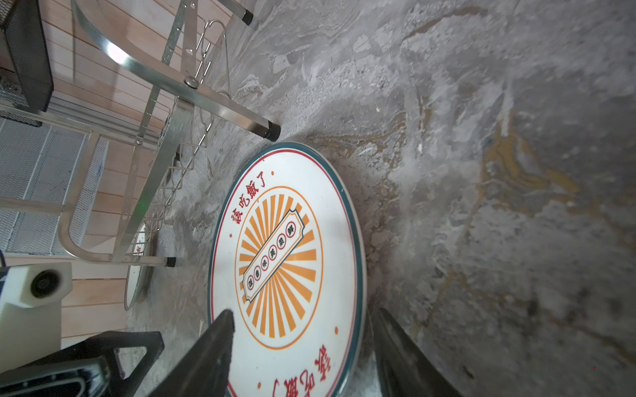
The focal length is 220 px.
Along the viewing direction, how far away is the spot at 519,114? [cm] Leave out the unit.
8.8
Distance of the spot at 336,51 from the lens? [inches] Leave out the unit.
7.0
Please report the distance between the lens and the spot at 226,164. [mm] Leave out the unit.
306
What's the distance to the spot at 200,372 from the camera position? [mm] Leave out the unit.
65
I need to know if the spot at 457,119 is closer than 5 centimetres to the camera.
No.
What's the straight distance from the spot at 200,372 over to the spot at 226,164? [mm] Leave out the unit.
268
